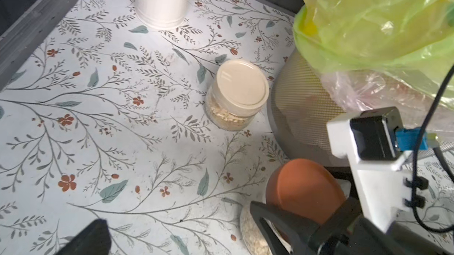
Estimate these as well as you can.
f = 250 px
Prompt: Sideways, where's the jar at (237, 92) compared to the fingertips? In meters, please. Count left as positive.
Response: -0.012

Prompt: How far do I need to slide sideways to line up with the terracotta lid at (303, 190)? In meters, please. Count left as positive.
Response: -0.074

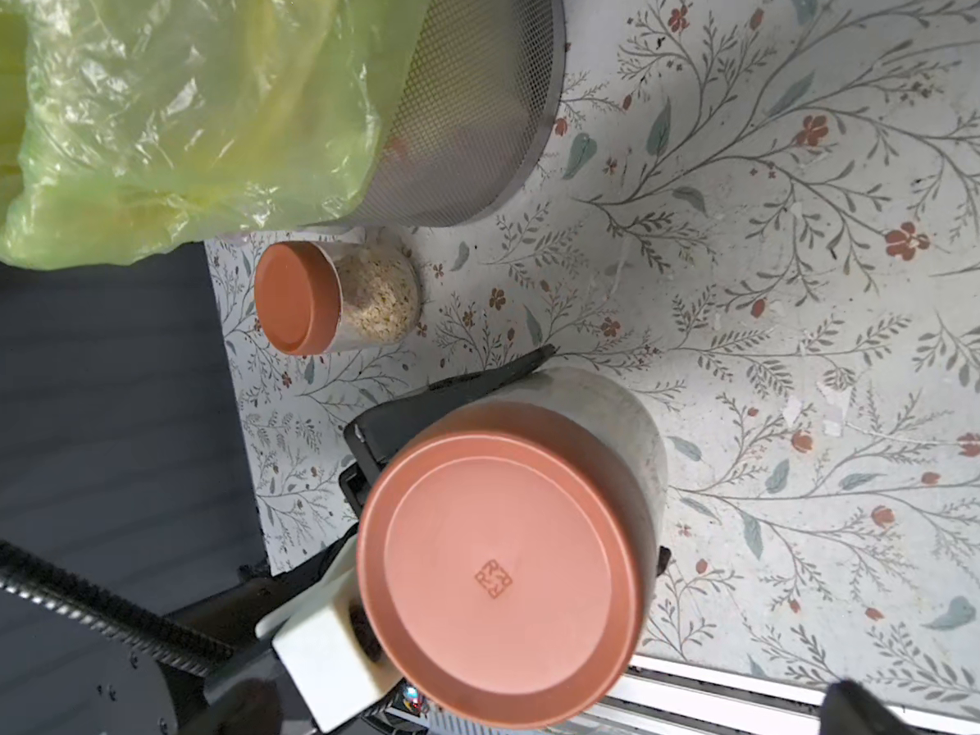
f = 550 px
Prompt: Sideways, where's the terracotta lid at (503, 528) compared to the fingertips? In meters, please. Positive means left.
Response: +0.014

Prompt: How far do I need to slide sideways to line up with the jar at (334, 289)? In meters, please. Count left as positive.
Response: +0.170

